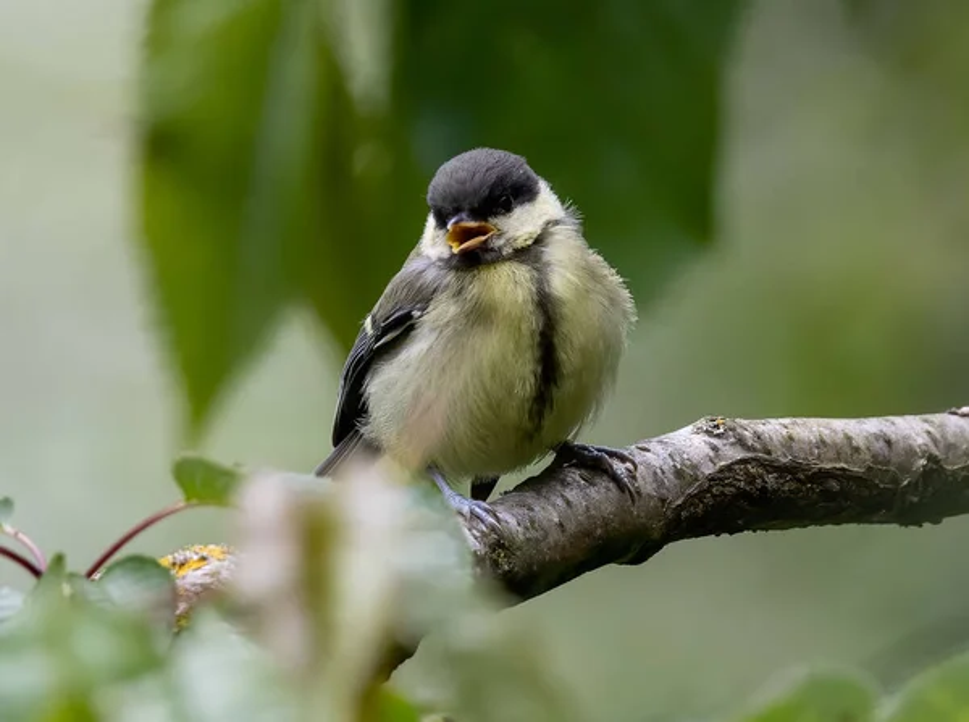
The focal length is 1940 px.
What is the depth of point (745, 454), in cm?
38.9
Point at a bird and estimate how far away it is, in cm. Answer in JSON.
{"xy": [486, 338], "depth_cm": 41.9}
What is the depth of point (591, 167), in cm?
34.1
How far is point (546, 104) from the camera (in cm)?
33.6
